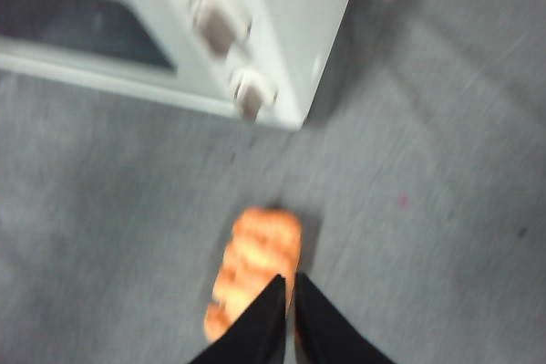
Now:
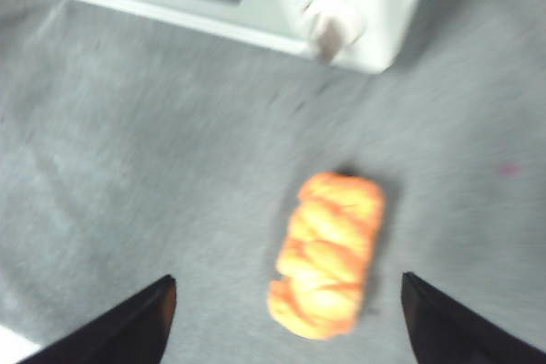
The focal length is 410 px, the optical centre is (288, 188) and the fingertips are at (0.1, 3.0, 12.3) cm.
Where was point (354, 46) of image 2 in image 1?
[272, 107]
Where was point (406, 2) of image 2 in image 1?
[313, 73]
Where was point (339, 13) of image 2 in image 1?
[256, 80]
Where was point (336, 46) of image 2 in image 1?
[258, 108]
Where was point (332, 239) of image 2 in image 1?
[259, 266]
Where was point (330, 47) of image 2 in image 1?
[252, 108]
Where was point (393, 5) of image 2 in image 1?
[298, 74]
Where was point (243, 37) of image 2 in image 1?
[181, 102]
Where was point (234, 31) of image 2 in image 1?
[173, 97]
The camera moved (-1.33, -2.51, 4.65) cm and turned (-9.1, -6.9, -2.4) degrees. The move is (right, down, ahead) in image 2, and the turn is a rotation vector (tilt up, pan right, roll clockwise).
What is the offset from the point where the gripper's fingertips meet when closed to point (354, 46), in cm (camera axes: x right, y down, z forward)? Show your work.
In image 1: (272, 107)
Lens distortion: small
With the camera's turn undone = (272, 107) rotated by (9.1, 6.9, 2.4) degrees = (327, 37)
Parallax in x = 327 − 354 = -27 px
Pixels from centre = 327 − 288 = 39 px
Depth = (focal length × move right − pixels from centre × move ahead) ÷ parallax = (410 × (-1.33) − 39 × 4.65) ÷ (-27) = (-545.3 − 181.35) ÷ (-27) = -726.65 ÷ (-27) = 26.9 cm
Right of the camera = (x − centre x) × depth ÷ focal length = (354 − 288) × 26.9 ÷ 410 = 4.3 cm
Down from the camera = (y − centre y) × depth ÷ focal length = (46 − 188) × 26.9 ÷ 410 = -9.3 cm
Offset = (right, down, depth) − fingertips = (4.3, -9.3, 26.9) − (0.1, 3.0, 12.3) = (4.2, -12.3, 14.6) cm
Between the fingers? no
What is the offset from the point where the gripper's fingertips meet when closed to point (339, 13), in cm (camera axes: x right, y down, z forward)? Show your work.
In image 1: (256, 80)
Lens distortion: small
With the camera's turn undone = (256, 80) rotated by (9.1, 6.9, 2.4) degrees = (311, 7)
Parallax in x = 311 − 339 = -28 px
Pixels from centre = 311 − 288 = 23 px
Depth = (focal length × move right − pixels from centre × move ahead) ÷ parallax = (410 × (-1.33) − 23 × 4.65) ÷ (-28) = (-545.3 − 106.95) ÷ (-28) = -652.25 ÷ (-28) = 23.3 cm
Right of the camera = (x − centre x) × depth ÷ focal length = (339 − 288) × 23.3 ÷ 410 = 2.9 cm
Down from the camera = (y − centre y) × depth ÷ focal length = (13 − 188) × 23.3 ÷ 410 = -9.9 cm
Offset = (right, down, depth) − fingertips = (2.9, -9.9, 23.3) − (0.1, 3.0, 12.3) = (2.8, -12.9, 11.0) cm
Between the fingers? no
